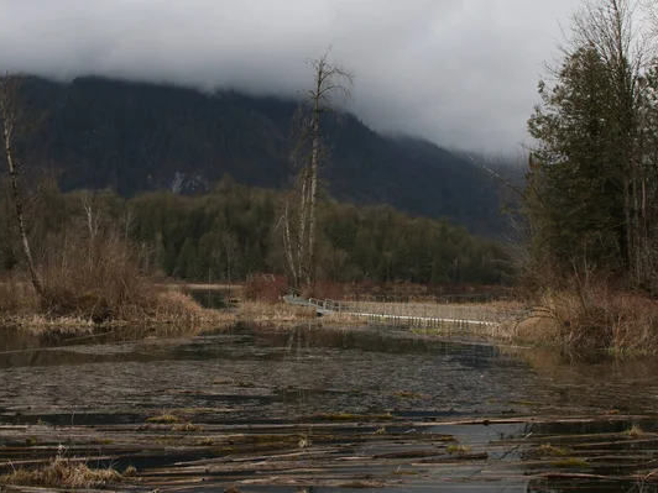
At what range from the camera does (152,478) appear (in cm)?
838

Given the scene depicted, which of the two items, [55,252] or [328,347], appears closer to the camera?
[328,347]

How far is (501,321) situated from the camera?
3123cm

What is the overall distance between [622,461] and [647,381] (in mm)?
8502

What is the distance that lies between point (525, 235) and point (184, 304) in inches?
867

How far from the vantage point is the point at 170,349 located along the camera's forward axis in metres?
24.4

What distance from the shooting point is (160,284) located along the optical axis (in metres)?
39.8

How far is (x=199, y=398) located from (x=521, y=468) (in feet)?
23.9

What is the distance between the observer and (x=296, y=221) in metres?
66.3

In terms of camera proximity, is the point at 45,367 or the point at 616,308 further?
the point at 616,308

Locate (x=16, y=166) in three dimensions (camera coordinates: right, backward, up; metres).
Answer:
(-16.02, -36.85, 4.12)

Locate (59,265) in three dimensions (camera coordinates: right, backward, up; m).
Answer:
(-13.58, -36.29, -0.94)

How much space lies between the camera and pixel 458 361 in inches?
856

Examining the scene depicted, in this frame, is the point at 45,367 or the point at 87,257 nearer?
the point at 45,367

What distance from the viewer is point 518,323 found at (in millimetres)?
28697

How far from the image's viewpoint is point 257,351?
947 inches

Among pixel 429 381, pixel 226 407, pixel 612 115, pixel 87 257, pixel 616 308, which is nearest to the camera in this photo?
pixel 226 407

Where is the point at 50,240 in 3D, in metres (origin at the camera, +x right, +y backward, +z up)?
(-19.94, -51.39, 0.44)

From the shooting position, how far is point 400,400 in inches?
571

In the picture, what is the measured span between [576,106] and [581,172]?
9.56ft

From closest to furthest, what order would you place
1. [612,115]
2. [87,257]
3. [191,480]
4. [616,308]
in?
1. [191,480]
2. [616,308]
3. [612,115]
4. [87,257]

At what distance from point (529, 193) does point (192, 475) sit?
28633 mm

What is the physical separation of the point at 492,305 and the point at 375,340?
17908 millimetres
